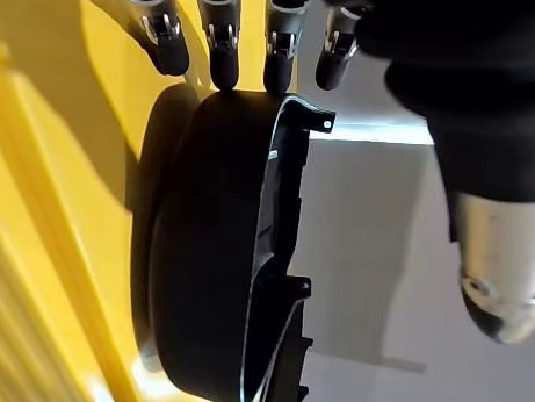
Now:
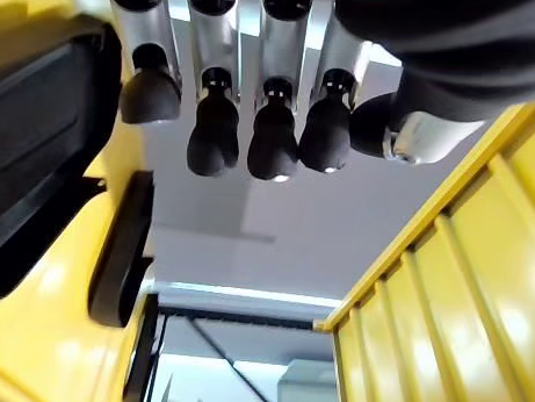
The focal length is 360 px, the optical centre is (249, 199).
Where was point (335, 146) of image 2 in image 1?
moved
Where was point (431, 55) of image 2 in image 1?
on the gripper
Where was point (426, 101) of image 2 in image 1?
on the gripper
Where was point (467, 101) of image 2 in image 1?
on the gripper
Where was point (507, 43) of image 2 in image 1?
on the gripper
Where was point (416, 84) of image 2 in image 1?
on the gripper
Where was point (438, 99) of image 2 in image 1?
on the gripper
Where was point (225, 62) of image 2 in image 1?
moved
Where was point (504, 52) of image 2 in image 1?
on the gripper
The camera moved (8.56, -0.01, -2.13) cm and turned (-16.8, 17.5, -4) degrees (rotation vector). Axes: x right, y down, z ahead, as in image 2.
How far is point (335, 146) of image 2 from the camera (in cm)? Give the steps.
In image 1: it moved, so can't triangulate
Depth by eye ≈ 12.0 cm
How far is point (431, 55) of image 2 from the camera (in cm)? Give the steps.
In image 1: it moves with the camera, so can't triangulate
Depth by eye ≈ 6.5 cm
